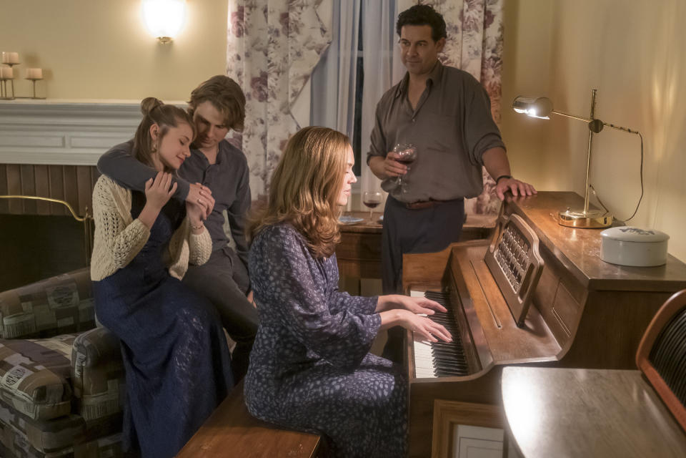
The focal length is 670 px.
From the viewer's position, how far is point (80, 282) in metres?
2.79

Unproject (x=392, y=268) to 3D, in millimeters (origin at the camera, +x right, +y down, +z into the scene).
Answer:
(219, 172, 2967)

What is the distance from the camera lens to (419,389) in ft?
4.75

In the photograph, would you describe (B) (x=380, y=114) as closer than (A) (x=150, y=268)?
No

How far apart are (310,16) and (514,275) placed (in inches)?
82.6

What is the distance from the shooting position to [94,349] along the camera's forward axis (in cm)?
226

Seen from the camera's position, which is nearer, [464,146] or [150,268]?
[150,268]

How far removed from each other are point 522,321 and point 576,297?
0.17 metres

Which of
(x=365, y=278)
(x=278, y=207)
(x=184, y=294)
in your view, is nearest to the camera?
(x=278, y=207)

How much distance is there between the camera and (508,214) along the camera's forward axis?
7.63ft

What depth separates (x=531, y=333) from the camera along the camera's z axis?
5.23 ft

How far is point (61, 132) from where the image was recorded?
3.66m

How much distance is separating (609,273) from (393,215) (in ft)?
5.13

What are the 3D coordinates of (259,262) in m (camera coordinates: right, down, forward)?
(-0.22, 0.09, 1.73)

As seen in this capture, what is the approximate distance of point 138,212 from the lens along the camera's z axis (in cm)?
235

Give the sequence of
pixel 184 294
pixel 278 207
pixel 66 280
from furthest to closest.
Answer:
pixel 66 280, pixel 184 294, pixel 278 207

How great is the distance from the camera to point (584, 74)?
2.69 metres

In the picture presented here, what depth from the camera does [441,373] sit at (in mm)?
1641

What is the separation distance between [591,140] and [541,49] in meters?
1.60

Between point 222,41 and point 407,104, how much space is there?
1.31 m

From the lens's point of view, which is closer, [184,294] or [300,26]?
[184,294]

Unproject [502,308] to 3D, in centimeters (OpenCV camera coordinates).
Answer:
(42, 21, 177)

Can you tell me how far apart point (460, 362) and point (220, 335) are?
0.94 meters
